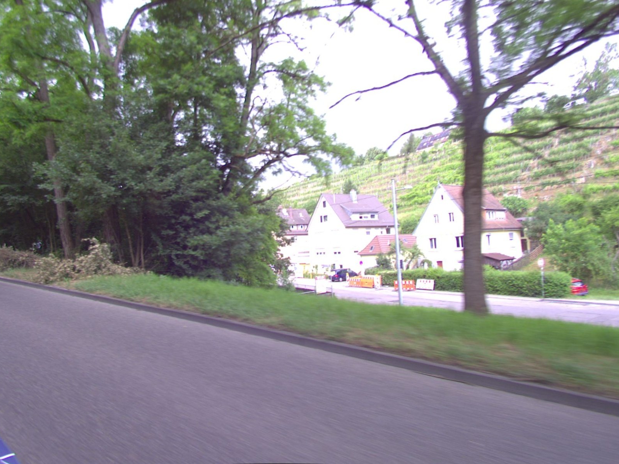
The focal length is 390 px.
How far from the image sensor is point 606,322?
21063 millimetres

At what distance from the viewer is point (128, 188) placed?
13597mm

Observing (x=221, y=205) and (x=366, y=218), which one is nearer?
(x=221, y=205)

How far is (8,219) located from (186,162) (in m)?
17.0

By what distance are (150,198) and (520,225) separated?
45683mm

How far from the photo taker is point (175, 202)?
14.6 meters

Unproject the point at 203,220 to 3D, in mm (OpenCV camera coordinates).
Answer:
(-4023, -408, 14377)

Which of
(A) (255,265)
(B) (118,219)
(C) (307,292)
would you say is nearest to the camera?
(B) (118,219)

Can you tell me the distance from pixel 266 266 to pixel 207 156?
624 centimetres

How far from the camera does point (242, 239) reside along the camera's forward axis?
1334 cm

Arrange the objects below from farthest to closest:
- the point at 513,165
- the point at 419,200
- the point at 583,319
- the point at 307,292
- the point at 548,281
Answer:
the point at 419,200
the point at 513,165
the point at 307,292
the point at 548,281
the point at 583,319

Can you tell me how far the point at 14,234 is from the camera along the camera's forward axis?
21.2 metres

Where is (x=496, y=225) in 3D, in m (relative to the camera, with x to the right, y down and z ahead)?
(20.52, -0.69, 44.28)

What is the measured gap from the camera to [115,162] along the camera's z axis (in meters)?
11.7

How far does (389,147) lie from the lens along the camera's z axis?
33.6ft

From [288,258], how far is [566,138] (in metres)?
27.8

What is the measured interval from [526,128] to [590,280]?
3278 centimetres

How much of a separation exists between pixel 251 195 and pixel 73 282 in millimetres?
7871

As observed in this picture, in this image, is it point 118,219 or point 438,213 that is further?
point 438,213

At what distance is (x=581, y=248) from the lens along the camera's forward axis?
109 ft

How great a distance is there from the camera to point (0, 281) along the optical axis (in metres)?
13.0

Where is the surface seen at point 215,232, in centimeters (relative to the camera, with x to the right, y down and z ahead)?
(-324, 2, 1312)

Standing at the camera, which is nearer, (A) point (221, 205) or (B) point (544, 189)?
(A) point (221, 205)
